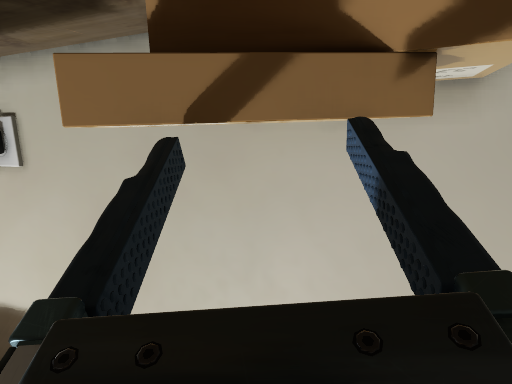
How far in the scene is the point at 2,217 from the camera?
0.62 m

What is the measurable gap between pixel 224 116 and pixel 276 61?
3.9 centimetres

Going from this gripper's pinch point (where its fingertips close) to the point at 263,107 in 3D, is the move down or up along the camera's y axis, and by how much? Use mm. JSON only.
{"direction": "up", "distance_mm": 21}

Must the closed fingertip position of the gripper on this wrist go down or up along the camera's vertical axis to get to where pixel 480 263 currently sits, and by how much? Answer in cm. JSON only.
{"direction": "down", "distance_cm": 4.1}

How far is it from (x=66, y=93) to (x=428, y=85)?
0.628ft

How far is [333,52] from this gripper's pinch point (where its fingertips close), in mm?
64

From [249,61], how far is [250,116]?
0.091ft

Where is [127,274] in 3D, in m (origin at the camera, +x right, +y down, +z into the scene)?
(-0.038, 0.024, 0.100)

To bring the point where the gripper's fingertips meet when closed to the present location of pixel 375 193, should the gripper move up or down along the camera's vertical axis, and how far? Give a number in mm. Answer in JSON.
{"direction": "down", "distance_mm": 25}

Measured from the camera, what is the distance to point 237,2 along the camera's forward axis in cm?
21.1

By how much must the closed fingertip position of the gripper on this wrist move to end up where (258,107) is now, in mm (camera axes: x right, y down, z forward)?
(-2, -21, 12)

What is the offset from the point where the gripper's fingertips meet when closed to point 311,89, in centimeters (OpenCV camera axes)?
(2.6, -3.1, 1.4)

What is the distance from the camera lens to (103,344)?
6.1 centimetres

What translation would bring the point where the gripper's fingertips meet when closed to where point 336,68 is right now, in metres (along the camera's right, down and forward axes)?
(0.040, -0.042, 0.014)

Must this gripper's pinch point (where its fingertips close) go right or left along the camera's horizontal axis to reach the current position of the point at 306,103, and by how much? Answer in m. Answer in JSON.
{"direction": "right", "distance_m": 0.024}

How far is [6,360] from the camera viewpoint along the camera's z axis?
70 mm

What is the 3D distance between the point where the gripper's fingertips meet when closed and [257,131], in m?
0.24

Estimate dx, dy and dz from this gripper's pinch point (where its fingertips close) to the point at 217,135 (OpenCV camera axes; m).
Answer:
(-0.052, -0.047, 0.257)

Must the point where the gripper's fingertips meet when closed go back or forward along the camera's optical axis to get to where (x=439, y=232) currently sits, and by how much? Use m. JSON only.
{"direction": "back", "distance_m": 0.079}

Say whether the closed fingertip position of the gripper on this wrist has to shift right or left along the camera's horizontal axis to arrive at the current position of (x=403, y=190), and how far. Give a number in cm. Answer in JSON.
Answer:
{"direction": "right", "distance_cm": 4.2}
